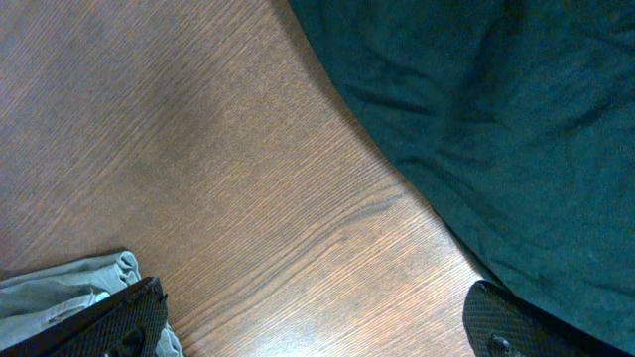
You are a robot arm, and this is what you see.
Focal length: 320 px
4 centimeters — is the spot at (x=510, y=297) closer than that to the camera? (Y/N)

N.

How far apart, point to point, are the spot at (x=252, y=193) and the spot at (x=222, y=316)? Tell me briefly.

Straight line: 13 centimeters.

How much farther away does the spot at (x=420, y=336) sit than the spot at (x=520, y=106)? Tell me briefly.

Estimated 5 centimeters.

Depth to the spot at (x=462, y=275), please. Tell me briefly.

27 centimeters, roughly.

